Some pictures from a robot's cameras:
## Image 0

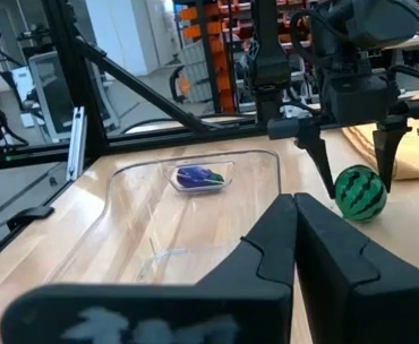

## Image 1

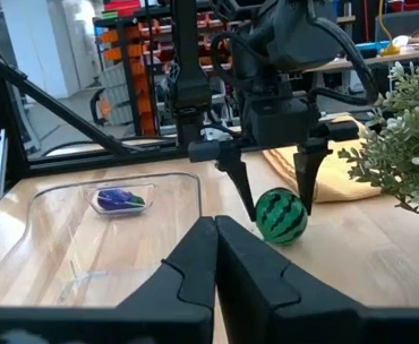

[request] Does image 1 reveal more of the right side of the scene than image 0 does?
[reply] yes
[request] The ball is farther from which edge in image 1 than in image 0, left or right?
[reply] right
